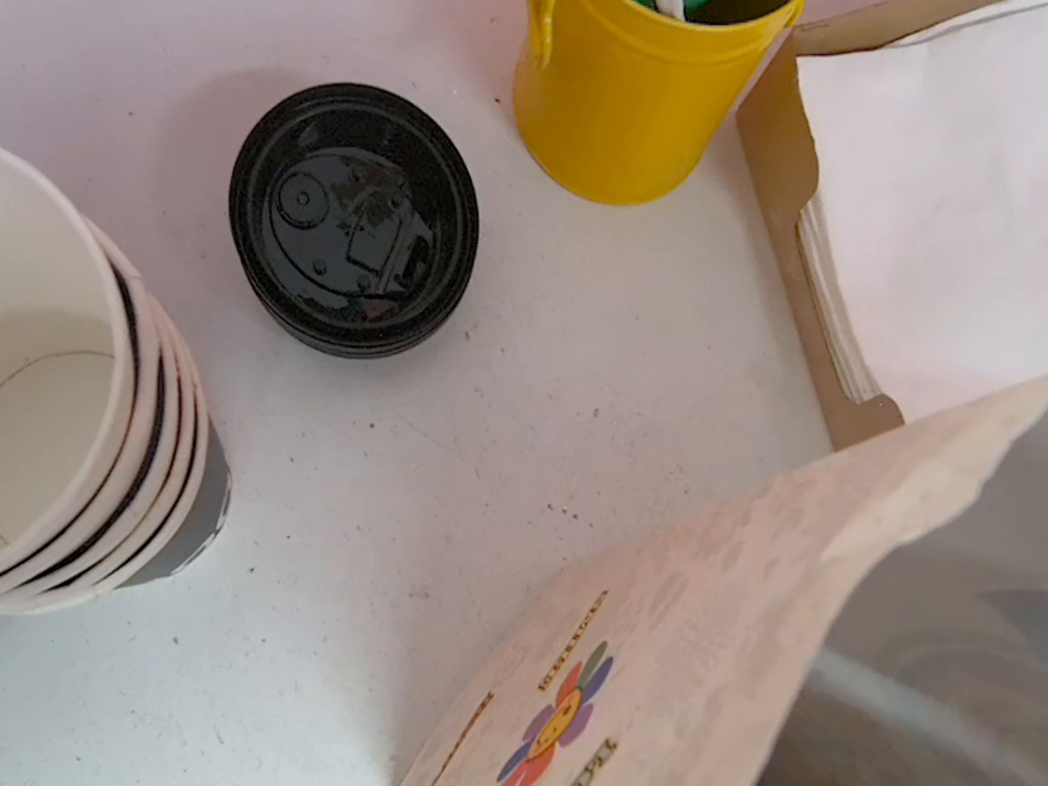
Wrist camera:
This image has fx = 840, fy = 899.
Which direction, right or left, would you tug the napkin box near (773,128) to get it farther from the middle of the image?

Right.

If I push the black lid from its left side, will it move away from the centre or toward the centre of the photo?

Toward the centre.

